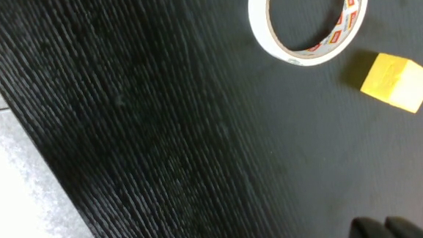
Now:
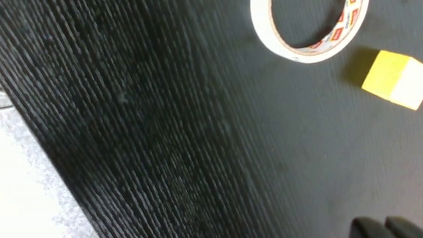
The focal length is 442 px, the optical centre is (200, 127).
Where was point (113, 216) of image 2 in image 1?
[111, 219]
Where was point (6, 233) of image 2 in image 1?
[6, 234]
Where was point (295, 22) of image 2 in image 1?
[293, 24]
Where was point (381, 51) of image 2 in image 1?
[380, 54]
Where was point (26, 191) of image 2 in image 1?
[25, 192]
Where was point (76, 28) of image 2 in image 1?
[73, 31]
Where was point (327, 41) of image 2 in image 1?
[325, 44]
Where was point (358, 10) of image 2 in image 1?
[356, 13]
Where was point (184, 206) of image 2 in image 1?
[182, 209]
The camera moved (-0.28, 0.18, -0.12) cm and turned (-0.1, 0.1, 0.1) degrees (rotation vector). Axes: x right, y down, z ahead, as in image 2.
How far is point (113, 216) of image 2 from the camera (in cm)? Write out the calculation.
In image 1: (111, 219)
Lens distortion: small
With the camera's turn undone = (111, 219) rotated by (0.1, -0.1, -0.1) degrees = (110, 218)
Parallax in x = 110 - 113 = -3 px, too small to triangulate
Estimated depth ≈ 35.9 cm
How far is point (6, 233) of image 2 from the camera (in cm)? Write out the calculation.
In image 1: (6, 234)
Lens distortion: small
With the camera's turn undone = (6, 234) rotated by (0.1, -0.1, -0.1) degrees = (5, 234)
Parallax in x = 5 - 6 = -1 px, too small to triangulate
Estimated depth ≈ 103.4 cm
